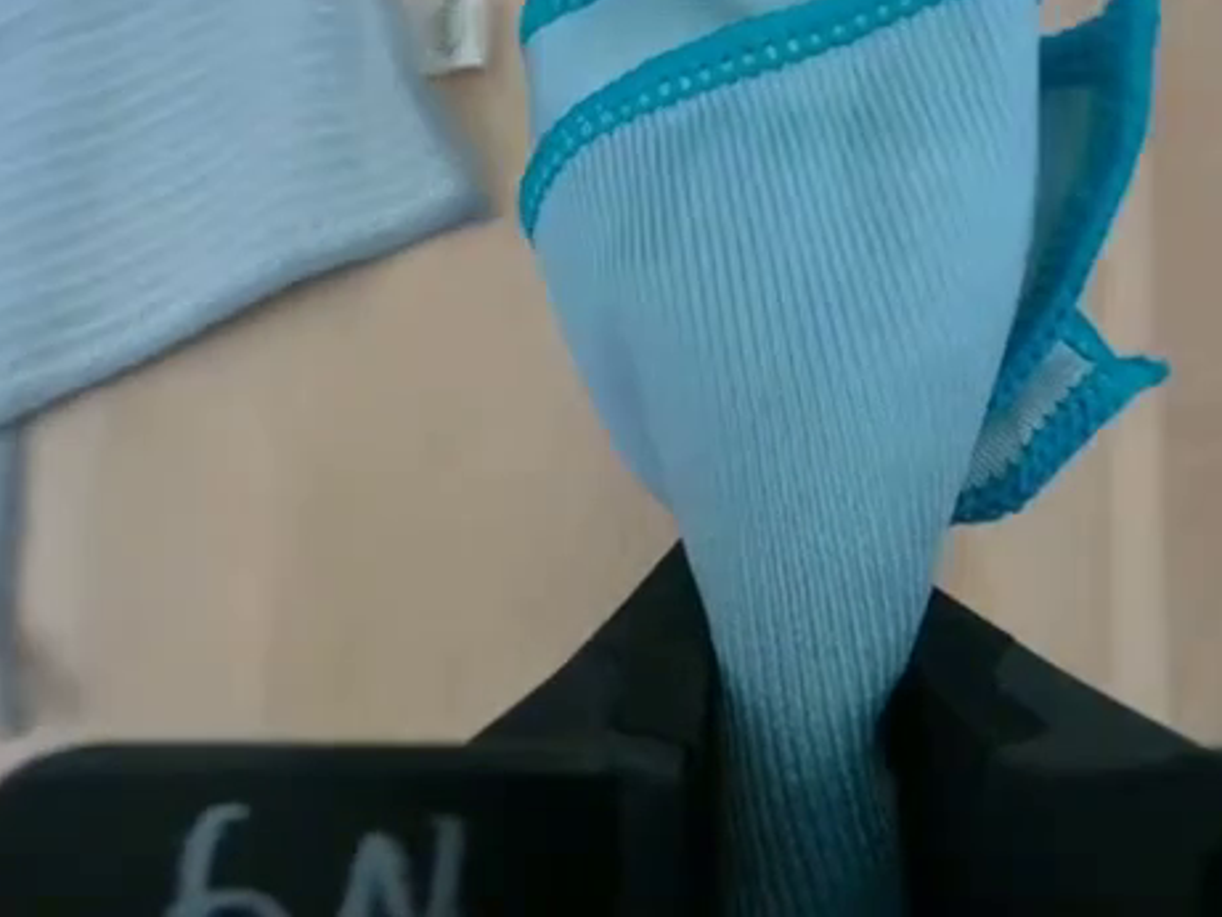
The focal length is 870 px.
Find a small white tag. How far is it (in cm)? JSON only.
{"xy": [446, 11], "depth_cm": 23.4}
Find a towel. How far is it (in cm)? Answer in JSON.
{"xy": [133, 136], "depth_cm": 23.2}
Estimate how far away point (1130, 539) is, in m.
0.220
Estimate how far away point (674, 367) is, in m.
0.076
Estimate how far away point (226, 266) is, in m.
0.228
